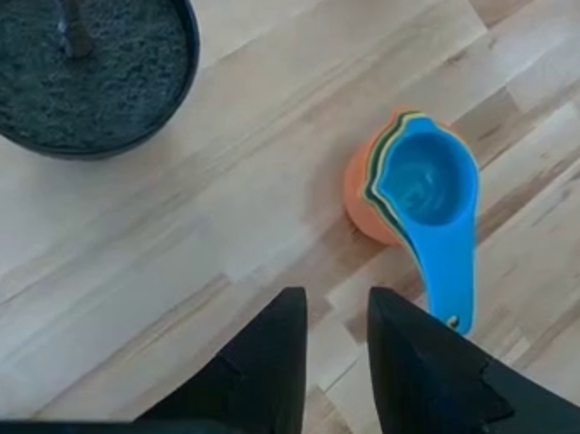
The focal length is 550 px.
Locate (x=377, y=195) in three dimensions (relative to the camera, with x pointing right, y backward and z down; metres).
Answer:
(0.054, -0.336, -0.013)

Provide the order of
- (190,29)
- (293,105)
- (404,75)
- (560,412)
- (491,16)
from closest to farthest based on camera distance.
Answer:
(560,412), (190,29), (293,105), (404,75), (491,16)

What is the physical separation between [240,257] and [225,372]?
0.30m

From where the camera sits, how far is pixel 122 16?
0.29 m

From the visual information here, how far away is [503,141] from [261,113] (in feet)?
0.66

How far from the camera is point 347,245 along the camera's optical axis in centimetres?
39.4

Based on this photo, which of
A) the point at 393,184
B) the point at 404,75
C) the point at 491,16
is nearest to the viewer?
the point at 393,184

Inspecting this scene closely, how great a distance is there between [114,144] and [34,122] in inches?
1.53

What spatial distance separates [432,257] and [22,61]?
25.4 centimetres

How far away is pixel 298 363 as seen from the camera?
3.04 inches

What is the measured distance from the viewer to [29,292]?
13.17 inches

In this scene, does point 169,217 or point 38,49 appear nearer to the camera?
point 38,49

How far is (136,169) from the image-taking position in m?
0.36

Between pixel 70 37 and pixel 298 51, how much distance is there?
18.7cm

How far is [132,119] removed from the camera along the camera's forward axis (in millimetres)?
285

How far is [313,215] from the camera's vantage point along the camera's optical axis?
1.281 feet

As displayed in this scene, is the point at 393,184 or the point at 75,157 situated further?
the point at 393,184

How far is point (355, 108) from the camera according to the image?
16.19 inches

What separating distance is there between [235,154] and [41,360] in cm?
18.0

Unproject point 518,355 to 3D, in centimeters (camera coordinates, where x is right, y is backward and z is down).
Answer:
(17.6, -42.0, 10.7)

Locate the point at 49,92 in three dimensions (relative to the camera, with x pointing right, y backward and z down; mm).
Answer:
(-120, -274, -63)

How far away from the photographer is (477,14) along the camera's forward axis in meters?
0.45

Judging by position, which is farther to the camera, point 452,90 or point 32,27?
point 452,90
